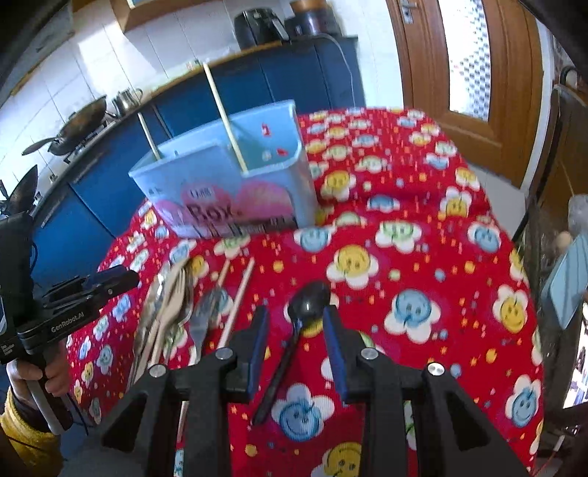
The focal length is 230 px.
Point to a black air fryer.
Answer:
(257,24)

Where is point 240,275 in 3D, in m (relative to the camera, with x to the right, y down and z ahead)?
(-0.049, 0.019, 0.202)

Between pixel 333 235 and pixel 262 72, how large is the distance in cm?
92.6

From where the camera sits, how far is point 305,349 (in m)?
0.144

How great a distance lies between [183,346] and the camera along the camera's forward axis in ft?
0.560

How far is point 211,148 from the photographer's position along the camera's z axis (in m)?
0.154

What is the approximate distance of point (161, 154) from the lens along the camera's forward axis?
23.2 cm

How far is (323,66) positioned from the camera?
0.889m

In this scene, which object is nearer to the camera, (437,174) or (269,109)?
(269,109)

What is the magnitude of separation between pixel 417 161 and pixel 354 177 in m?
0.089

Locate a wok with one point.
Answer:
[79, 122]

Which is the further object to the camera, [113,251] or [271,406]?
[113,251]

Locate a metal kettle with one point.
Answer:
(126, 98)

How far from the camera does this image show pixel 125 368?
16.9 cm

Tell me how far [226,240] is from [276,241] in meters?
0.061

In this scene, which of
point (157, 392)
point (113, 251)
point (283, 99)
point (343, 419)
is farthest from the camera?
point (283, 99)

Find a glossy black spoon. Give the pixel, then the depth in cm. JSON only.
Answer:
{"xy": [294, 337], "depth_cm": 15.1}

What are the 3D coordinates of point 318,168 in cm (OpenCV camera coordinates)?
(2.9, -10.8, 26.8)

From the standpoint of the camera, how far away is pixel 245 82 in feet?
2.275

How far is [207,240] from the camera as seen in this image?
0.250 meters
